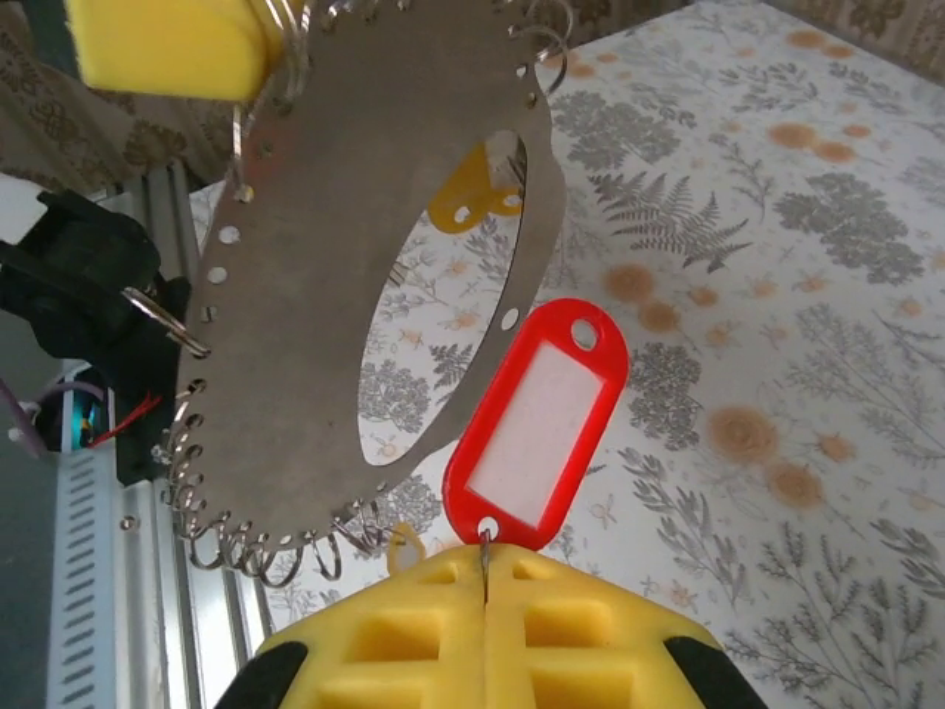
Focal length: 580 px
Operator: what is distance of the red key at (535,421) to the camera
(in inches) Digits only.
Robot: 3.9
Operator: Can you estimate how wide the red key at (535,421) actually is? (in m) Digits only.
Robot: 0.022
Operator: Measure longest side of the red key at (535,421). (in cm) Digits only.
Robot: 4.2
